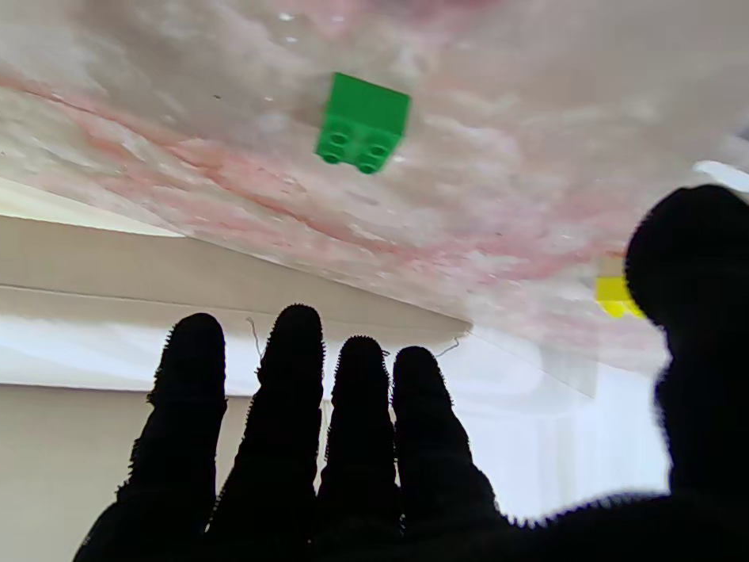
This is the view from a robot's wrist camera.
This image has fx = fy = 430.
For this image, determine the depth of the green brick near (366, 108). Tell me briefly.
The green brick near (366, 108) is at a depth of 6.6 in.

